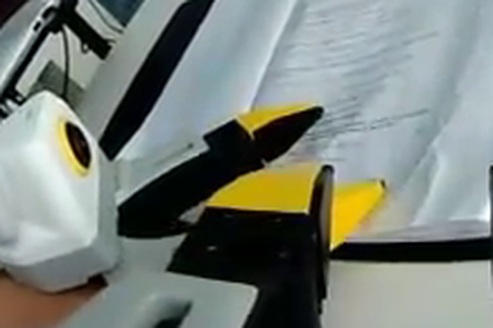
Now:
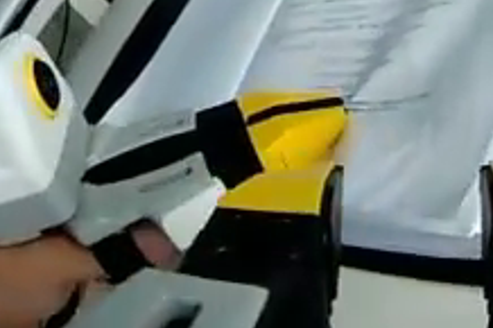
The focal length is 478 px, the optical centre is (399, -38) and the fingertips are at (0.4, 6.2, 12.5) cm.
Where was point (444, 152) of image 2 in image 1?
[432, 160]
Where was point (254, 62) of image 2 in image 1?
[255, 101]
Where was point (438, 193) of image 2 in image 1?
[428, 194]
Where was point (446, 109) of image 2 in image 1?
[440, 123]
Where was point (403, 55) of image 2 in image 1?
[397, 80]
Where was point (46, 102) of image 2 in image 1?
[79, 161]
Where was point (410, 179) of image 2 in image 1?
[402, 193]
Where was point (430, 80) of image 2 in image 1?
[426, 97]
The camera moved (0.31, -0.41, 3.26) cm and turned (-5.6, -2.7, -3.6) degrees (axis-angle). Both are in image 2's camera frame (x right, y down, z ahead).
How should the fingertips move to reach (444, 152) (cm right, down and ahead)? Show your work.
Same point in image 1: (432, 160)
Lens distortion: significant, but it mostly cancels in the depth
Corrected for the turn = (432, 160) rotated by (5.6, 2.7, 3.6) degrees = (442, 110)
Disparity in y = 110 - 152 = -42 px
Pixels from centre = 110 - (-38) = 148 px
Depth = (focal length × move down - pixels from centre × move ahead) / disparity = (478 × (-0.41) - 148 × 3.26) / (-42) = (-195.98 - 482.48) / (-42) = -678.46 / (-42) = 16.2 cm
Right of the camera ≈ 1.6 cm
Down from the camera ≈ 6.8 cm
From the fingertips = (right, down, depth) - fingertips = (1.6, 6.8, 16.2) - (0.4, 6.2, 12.5) = (1.2, 0.6, 3.7) cm
Would closing now pinch that exact spot? no
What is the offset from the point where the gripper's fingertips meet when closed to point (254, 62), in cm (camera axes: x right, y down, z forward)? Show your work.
Same point in image 1: (255, 101)
Lens distortion: too large to triangulate
Depth ≈ 28.4 cm
Right of the camera ≈ -9.1 cm
Down from the camera ≈ 6.2 cm
From the fingertips = (right, down, depth) - fingertips = (-9.1, 6.2, 28.4) - (0.4, 6.2, 12.5) = (-9.5, 0.0, 15.9) cm
Would closing now pinch that exact spot? no
